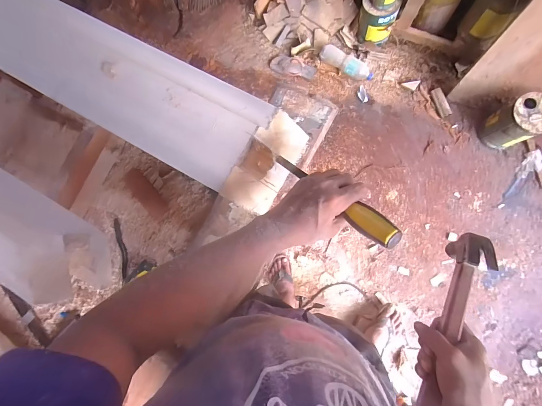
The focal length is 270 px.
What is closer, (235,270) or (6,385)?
(6,385)

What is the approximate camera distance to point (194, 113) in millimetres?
453

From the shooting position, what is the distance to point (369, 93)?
138.1cm

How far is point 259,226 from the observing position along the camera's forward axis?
334mm

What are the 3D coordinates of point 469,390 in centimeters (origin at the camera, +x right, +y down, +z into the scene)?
(23.2, 21.8, 31.4)

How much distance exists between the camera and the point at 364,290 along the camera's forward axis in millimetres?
1256

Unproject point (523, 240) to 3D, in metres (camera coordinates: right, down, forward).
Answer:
(1.166, 0.175, 1.243)

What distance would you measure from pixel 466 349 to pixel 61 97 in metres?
0.741

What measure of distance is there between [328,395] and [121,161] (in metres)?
0.557

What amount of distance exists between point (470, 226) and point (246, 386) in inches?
54.80

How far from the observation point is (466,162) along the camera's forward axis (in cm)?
129.6

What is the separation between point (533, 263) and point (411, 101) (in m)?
0.945

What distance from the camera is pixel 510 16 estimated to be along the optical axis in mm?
1023

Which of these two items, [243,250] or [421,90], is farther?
[421,90]

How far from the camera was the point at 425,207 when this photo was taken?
4.203ft

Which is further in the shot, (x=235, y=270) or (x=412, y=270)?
(x=412, y=270)

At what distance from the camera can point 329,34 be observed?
1.430 meters

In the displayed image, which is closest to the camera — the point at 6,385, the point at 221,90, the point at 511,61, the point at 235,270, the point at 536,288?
the point at 6,385

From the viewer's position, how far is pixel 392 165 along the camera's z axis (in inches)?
51.97

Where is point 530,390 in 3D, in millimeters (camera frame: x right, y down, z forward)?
(1108, 802, 1153)

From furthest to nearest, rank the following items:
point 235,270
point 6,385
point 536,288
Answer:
1. point 536,288
2. point 235,270
3. point 6,385

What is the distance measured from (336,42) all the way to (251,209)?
4.422ft

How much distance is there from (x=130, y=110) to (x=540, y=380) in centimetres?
180.7
